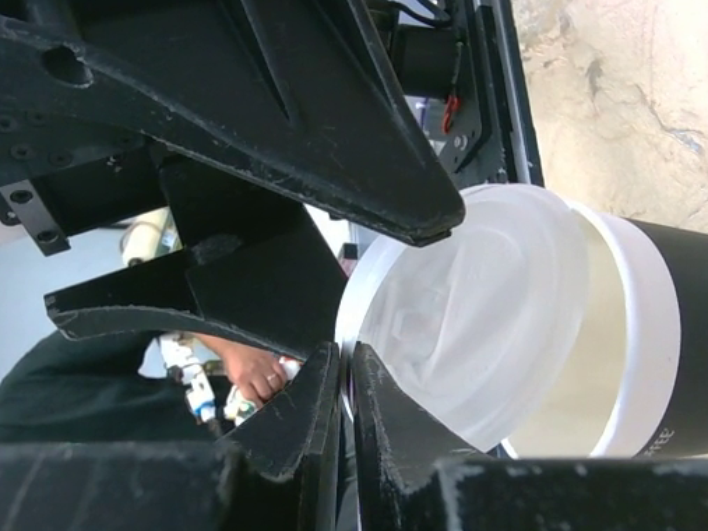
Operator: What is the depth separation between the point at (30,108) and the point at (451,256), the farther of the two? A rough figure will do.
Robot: 44 mm
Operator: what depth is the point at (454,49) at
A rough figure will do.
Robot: 507 mm
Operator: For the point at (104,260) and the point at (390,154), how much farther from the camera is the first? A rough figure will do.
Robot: 2497 mm
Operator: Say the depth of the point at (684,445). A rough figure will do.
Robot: 154 mm
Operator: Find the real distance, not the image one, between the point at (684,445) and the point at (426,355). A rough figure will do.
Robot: 78 mm
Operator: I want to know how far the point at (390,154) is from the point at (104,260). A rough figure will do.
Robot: 2770 mm
